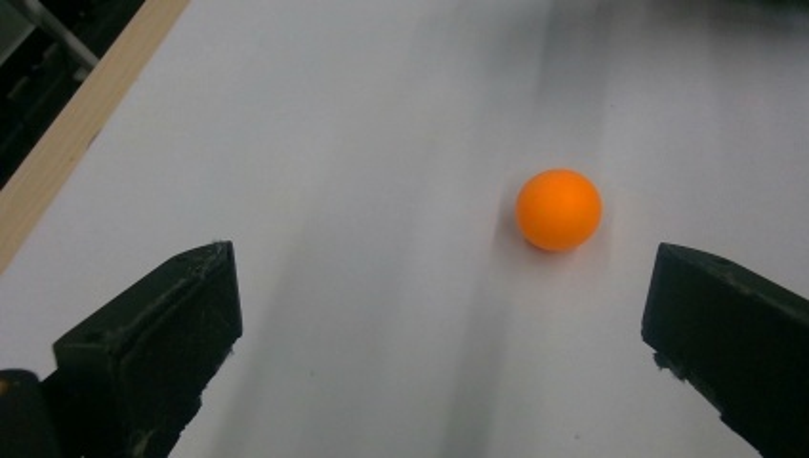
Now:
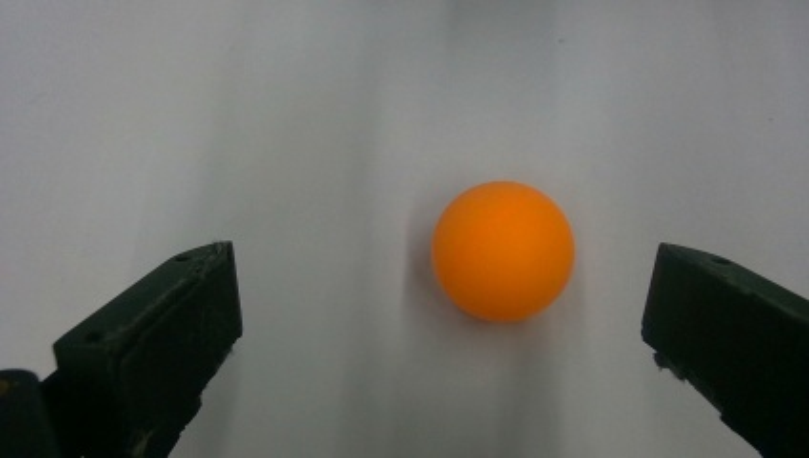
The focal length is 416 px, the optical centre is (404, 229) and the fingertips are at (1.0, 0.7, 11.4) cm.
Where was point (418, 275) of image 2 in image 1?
[503, 228]
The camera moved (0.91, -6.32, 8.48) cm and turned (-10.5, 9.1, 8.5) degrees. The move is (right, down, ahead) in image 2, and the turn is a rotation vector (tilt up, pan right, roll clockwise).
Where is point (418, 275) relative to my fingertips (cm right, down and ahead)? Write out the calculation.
In image 1: (503, 228)
Lens distortion: small
Without the rotation = (503, 228) rotated by (10.5, -9.1, -8.5) degrees = (430, 142)
Disparity in y = 142 - 275 = -133 px
Pixels from centre = 142 - 229 = -87 px
Depth = (focal length × move down - pixels from centre × move ahead) / disparity = (416 × (-6.32) - (-87) × 8.48) / (-133) = (-2629.12 - (-737.76)) / (-133) = -1891.36 / (-133) = 14.2 cm
Right of the camera = (x - centre x) × depth / focal length = (418 - 404) × 14.2 / 416 = 0.5 cm
Down from the camera = (y - centre y) × depth / focal length = (275 - 229) × 14.2 / 416 = 1.6 cm
From the fingertips = (right, down, depth) - fingertips = (0.5, 1.6, 14.2) - (1.0, 0.7, 11.4) = (-0.5, 0.9, 2.8) cm
If I closed now, would that point be between the fingertips? no
